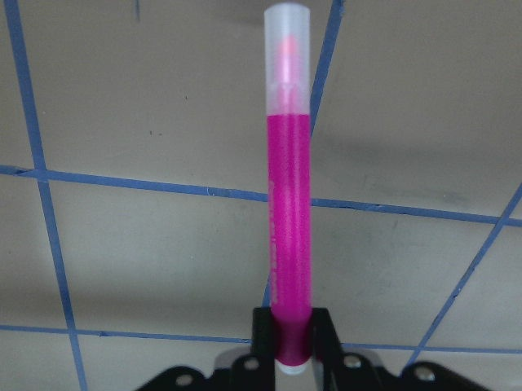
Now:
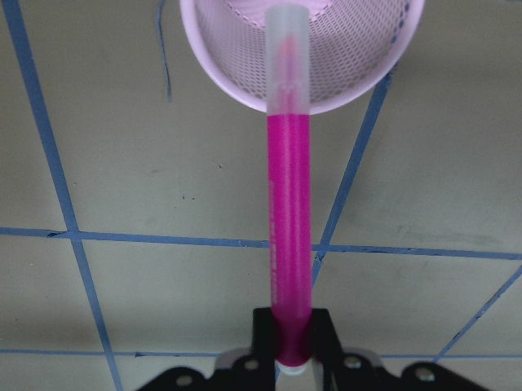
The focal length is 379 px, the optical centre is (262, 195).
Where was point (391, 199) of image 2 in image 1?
[355, 143]
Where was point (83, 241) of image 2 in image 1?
[50, 182]
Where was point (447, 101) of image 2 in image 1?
[398, 32]
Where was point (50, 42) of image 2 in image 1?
out of view
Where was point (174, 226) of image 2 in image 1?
[142, 168]
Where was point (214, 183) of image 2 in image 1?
[180, 117]
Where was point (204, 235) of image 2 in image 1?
[171, 179]
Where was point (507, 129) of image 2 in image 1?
[459, 66]
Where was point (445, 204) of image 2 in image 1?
[408, 152]
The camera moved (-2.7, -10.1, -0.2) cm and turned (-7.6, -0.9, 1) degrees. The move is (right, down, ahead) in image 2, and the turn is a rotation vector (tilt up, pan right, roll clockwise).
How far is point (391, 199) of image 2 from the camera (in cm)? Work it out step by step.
Match in image 1: (355, 143)
Lens distortion: small
Corrected for the turn = (355, 143) rotated by (7.6, 0.9, -1) degrees = (363, 88)
Parallax in y = 88 - 199 = -111 px
Pixels from centre = 88 - 195 = -107 px
Depth = (focal length · move down - pixels from centre · move ahead) / parallax = (379 · (-10.1) - (-107) · (-0.2)) / (-111) = (-3827.9 - 21.4) / (-111) = -3849.3 / (-111) = 34.7 cm
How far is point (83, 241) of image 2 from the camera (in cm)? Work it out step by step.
Match in image 1: (50, 182)
Lens distortion: small
Corrected for the turn = (50, 182) rotated by (7.6, 0.9, -1) degrees = (54, 135)
Parallax in y = 135 - 241 = -106 px
Pixels from centre = 135 - 195 = -60 px
Depth = (focal length · move down - pixels from centre · move ahead) / parallax = (379 · (-10.1) - (-60) · (-0.2)) / (-106) = (-3827.9 - 12) / (-106) = -3839.9 / (-106) = 36.2 cm
